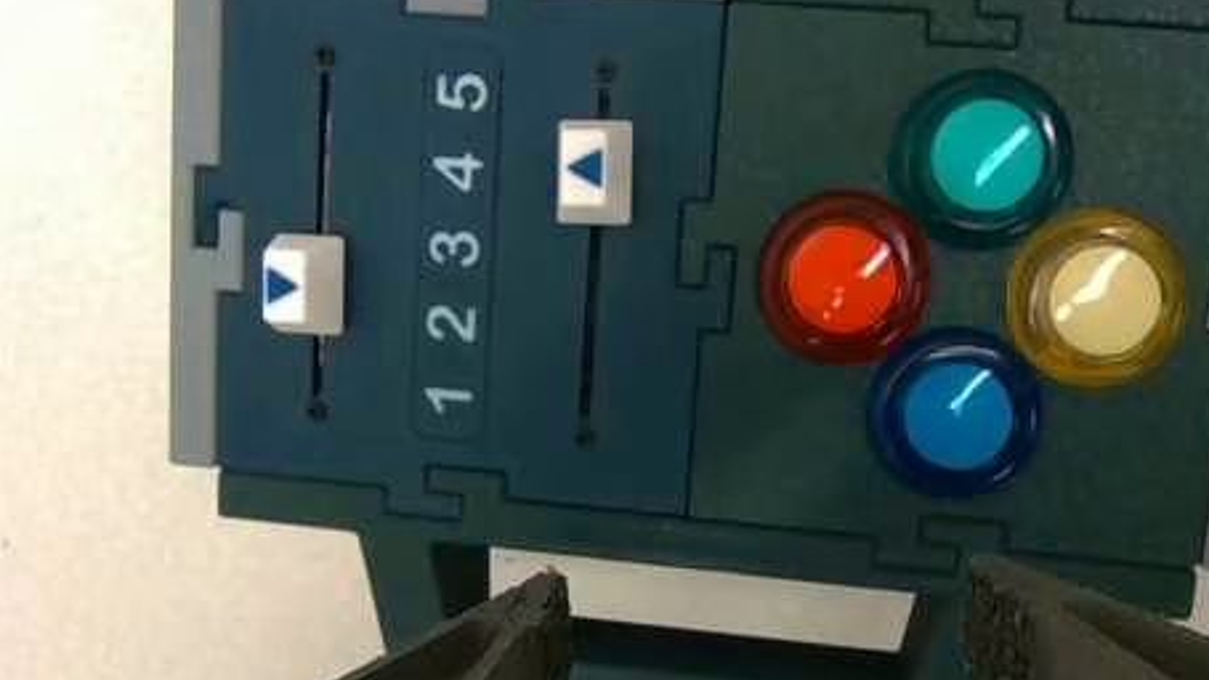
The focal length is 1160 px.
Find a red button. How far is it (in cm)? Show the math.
Location: (840, 274)
Endpoints: (843, 192), (843, 365)
Size in the image = 365 - 192 = 173 px
Physical size ~ 3.2 cm
Distance = focal length * physical size / size in the image = 1160 * 3.2 / 173 = 21.5 cm
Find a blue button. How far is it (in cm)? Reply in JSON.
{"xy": [955, 413], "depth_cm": 20.9}
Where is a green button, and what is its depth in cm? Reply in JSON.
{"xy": [984, 155], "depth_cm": 20.2}
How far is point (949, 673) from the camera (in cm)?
22.5
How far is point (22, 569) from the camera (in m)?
0.342
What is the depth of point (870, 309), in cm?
20.9
